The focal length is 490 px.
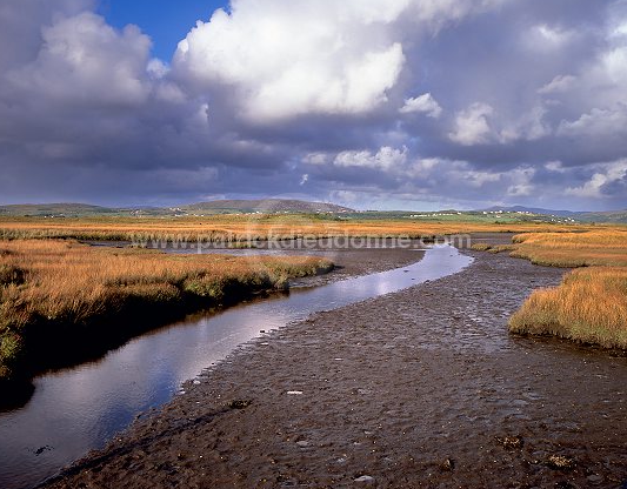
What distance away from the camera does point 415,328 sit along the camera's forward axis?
20827mm

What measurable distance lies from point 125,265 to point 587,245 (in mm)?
60609

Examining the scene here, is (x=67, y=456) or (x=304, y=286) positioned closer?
(x=67, y=456)

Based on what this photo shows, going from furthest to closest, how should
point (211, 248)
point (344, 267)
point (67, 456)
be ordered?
point (211, 248)
point (344, 267)
point (67, 456)

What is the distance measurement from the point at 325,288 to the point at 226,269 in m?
6.87

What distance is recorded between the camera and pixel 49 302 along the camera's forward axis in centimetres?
1747

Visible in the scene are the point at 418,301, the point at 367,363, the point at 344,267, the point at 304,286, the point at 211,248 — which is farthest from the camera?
the point at 211,248

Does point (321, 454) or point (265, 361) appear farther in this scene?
point (265, 361)

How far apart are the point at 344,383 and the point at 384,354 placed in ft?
11.3

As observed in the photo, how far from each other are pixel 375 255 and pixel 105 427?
5285 centimetres

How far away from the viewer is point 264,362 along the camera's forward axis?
15776 mm

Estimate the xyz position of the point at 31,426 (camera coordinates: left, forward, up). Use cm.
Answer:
(619, 1067, -399)

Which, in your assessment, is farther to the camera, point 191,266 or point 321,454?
point 191,266

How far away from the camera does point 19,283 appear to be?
21.1 meters

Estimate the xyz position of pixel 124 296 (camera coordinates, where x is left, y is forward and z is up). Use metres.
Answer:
(8.37, 21.59, -2.32)

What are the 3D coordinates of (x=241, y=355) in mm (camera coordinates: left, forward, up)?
(2441, 16689, -3783)

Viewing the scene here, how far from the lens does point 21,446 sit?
380 inches

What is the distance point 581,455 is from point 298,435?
5.43 metres

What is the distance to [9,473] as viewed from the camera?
858cm

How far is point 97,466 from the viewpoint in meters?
8.82

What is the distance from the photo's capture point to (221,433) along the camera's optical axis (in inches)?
408

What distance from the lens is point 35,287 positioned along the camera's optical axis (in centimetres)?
1952

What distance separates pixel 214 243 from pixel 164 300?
5217 centimetres
